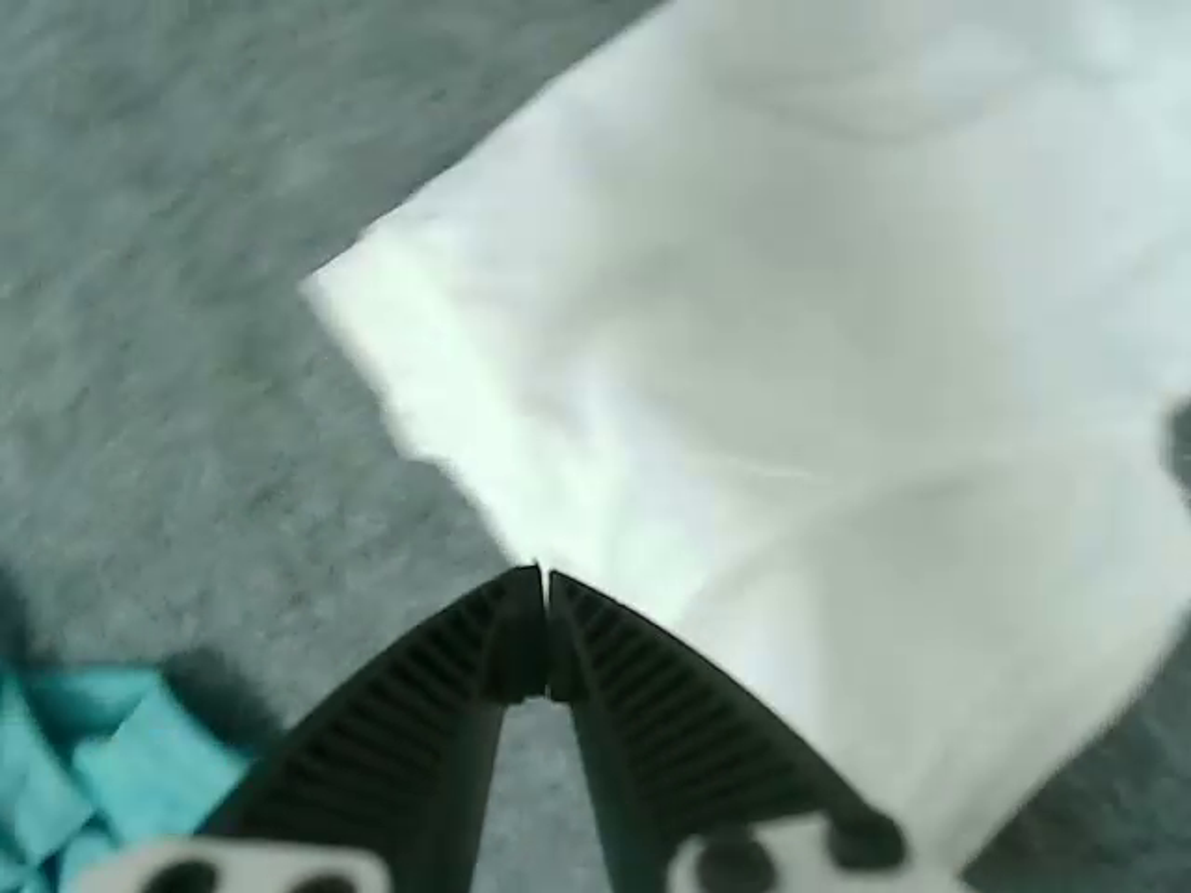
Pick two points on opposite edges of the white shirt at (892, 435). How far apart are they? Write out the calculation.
Physical size ~ 19.0 cm
Endpoints: (393, 435), (1165, 435)
Size in the image = 1165 - 393 = 772 px
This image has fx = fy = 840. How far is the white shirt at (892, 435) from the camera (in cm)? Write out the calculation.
Distance from the camera = focal length * physical size / size in the image = 840 * 19.0 / 772 = 20.7 cm
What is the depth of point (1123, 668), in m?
0.206
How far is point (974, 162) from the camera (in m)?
0.197
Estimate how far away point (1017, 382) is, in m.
0.200
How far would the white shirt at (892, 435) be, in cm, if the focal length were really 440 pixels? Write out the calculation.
Distance from the camera = focal length * physical size / size in the image = 440 * 19.0 / 772 = 10.8 cm
